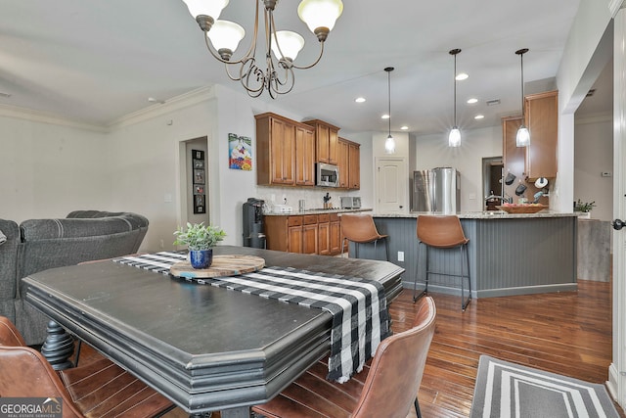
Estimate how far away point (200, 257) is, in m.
1.328
